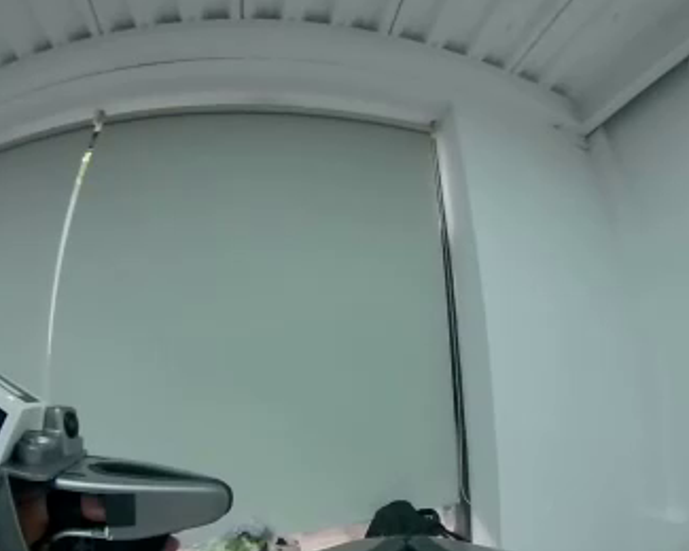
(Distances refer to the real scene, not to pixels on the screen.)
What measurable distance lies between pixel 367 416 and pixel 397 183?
3.475 feet

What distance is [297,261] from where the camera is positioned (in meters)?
1.335

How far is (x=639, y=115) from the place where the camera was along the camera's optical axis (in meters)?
1.297

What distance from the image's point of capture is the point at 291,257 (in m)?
1.339

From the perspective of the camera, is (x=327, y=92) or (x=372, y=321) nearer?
(x=372, y=321)

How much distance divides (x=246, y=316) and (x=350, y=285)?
42.3cm

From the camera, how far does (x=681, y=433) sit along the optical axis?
0.826m

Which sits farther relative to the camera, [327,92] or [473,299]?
[327,92]

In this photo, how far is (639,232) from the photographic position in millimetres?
1257

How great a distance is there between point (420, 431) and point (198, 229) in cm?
122.3

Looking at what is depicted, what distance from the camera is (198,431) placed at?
3.489 ft

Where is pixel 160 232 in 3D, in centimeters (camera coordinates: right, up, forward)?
(-75.1, 20.6, 131.7)

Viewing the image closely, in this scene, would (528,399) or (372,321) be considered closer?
(528,399)

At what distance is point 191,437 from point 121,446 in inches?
11.43

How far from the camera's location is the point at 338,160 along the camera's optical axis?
153.2cm

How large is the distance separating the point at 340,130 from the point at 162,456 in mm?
1588

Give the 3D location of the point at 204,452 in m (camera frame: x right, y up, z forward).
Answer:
(-0.543, -0.606, 1.037)

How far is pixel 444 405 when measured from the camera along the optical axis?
3.923 feet

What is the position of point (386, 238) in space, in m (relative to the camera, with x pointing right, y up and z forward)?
(0.180, 0.165, 1.426)

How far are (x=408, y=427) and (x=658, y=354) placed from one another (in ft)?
4.218

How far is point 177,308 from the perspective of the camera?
1.217m
